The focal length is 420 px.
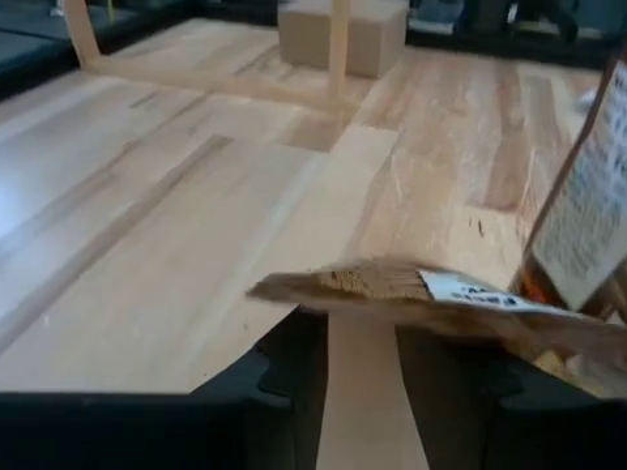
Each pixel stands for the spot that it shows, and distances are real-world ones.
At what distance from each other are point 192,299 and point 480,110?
30.2 centimetres

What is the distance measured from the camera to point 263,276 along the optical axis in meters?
0.213

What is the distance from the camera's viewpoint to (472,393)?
0.201 feet

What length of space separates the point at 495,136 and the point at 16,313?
33.5 centimetres

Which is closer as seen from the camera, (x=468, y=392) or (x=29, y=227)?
(x=468, y=392)

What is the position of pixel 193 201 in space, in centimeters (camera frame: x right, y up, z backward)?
(-7.3, 2.0, -25.9)

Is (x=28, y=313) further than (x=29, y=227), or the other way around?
(x=29, y=227)

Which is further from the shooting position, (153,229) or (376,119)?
(376,119)

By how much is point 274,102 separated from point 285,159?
0.100 metres

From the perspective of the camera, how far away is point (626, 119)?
0.391 feet

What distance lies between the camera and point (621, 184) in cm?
11.9

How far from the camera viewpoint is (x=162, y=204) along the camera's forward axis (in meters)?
0.256

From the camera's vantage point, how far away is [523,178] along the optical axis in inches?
11.37

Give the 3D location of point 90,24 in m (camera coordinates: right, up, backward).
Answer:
(-0.215, 0.203, -0.407)

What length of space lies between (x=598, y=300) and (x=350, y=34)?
0.351 meters

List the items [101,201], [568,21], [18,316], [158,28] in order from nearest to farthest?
[18,316], [101,201], [568,21], [158,28]

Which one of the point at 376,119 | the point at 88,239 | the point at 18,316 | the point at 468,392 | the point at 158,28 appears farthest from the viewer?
the point at 158,28

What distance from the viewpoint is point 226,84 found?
0.387m

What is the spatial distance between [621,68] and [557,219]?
0.049 m

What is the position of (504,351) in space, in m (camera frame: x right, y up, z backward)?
(0.032, -0.020, -0.071)

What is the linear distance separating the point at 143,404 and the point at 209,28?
59.0 cm

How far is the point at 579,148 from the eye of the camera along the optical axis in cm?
14.0

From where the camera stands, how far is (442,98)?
1.276 ft
